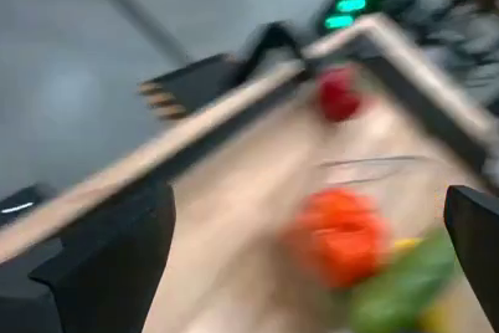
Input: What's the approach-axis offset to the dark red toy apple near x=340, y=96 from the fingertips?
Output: Looks like 37.6 cm.
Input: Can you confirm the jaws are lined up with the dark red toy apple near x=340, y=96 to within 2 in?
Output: no
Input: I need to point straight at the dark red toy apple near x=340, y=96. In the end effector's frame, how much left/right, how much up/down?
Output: Move the gripper 6.4 cm right and 6.5 cm down.
